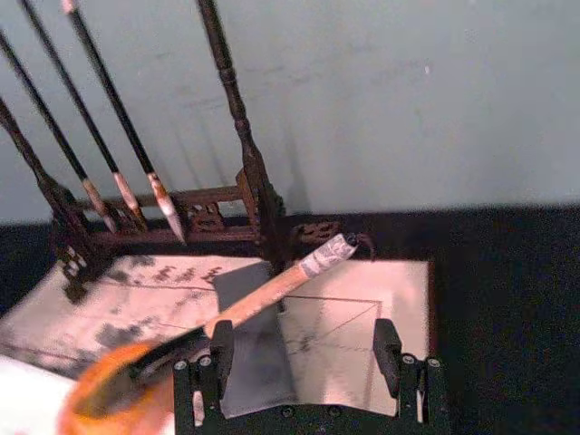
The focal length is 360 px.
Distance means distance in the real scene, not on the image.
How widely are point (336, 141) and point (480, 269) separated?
196 millimetres

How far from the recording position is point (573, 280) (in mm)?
284

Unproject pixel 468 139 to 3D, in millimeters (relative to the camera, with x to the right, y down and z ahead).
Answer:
(183, -80, 358)

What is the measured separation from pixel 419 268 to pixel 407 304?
0.045 meters

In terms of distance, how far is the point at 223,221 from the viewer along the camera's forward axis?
36.1 centimetres

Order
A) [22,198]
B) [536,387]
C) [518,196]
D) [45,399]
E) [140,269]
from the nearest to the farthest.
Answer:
[536,387]
[45,399]
[518,196]
[140,269]
[22,198]

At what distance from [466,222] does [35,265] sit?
1.938 ft

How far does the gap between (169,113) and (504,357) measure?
1.400 ft

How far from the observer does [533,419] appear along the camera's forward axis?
214 millimetres

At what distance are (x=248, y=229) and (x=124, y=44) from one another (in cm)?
26.4

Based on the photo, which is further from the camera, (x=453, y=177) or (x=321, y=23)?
(x=453, y=177)

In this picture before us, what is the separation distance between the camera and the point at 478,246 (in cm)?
34.3

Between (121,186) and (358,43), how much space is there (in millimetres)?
267

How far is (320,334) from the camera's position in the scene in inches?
11.82

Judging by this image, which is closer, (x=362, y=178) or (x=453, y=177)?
(x=453, y=177)

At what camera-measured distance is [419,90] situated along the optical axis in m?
0.345

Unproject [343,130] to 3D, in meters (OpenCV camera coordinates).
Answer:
(0.060, -0.097, 0.392)

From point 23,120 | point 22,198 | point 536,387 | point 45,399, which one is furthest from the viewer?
point 22,198

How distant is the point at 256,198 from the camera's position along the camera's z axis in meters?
0.315

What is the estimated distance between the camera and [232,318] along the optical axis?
0.229 meters

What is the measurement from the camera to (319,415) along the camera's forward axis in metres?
0.101

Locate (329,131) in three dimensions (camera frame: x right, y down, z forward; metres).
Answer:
(0.046, -0.096, 0.398)

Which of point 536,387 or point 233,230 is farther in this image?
point 233,230
